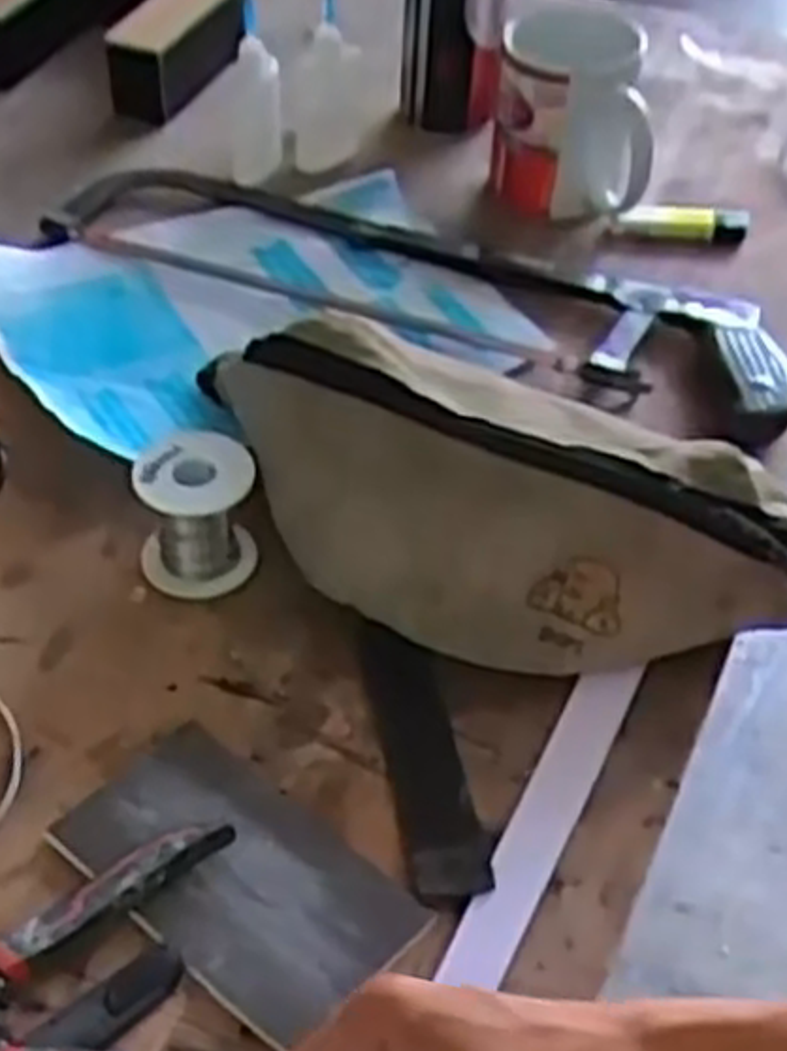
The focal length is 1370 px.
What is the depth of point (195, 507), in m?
0.604
